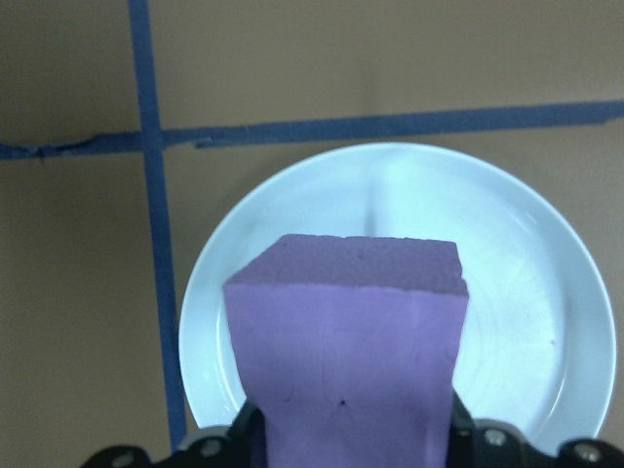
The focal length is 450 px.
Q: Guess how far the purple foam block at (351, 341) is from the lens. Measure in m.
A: 0.115m.
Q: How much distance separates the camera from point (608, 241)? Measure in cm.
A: 19.8cm.
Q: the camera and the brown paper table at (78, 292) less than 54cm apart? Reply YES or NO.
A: YES.
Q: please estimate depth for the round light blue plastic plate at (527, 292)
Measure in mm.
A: 199mm.
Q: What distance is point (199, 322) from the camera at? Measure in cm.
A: 21.3cm.
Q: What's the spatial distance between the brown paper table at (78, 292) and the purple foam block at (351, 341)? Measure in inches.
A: 7.0in.
